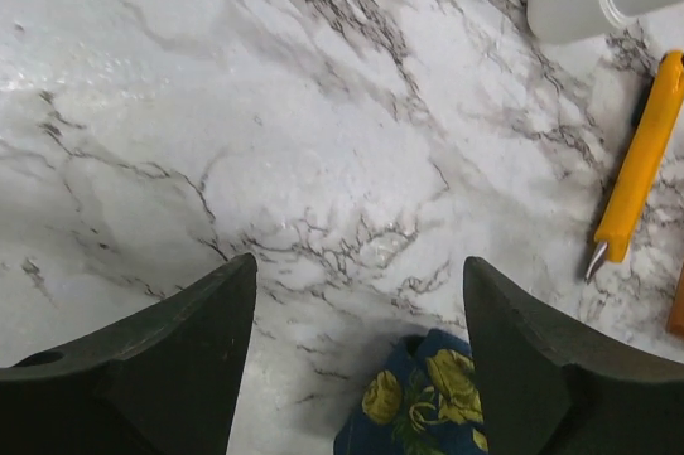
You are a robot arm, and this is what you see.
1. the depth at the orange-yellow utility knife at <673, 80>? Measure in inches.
11.1 in
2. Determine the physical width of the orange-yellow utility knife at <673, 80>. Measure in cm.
1.9 cm
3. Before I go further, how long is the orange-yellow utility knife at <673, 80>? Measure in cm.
13.0 cm
